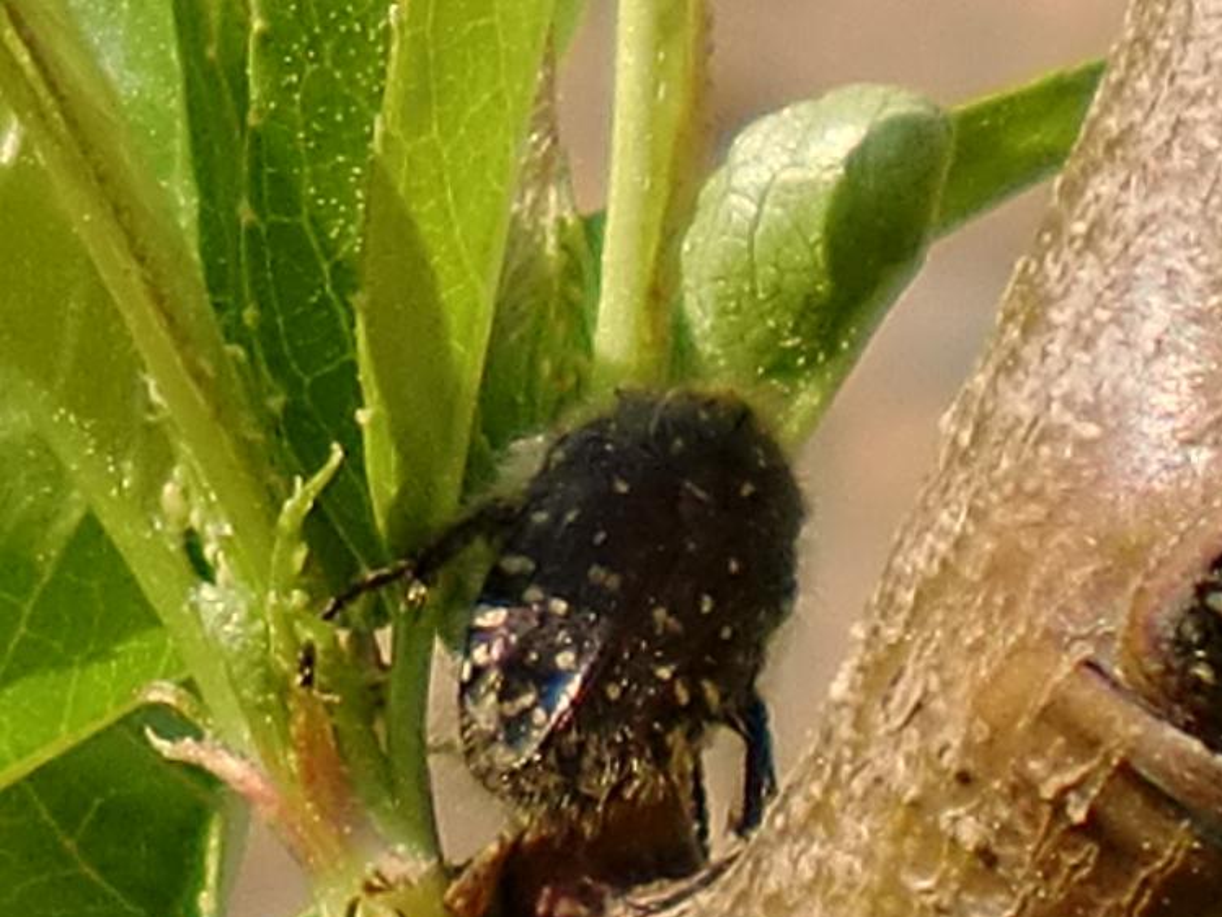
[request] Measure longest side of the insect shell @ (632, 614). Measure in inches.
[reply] 0.4 in
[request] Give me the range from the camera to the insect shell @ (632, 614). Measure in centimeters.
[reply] 11.5 cm
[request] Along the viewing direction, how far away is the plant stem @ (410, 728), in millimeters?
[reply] 99 mm
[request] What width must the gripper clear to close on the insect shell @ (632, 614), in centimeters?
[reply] 0.6 cm
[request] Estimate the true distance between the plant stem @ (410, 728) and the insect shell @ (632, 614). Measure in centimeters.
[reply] 1.6 cm
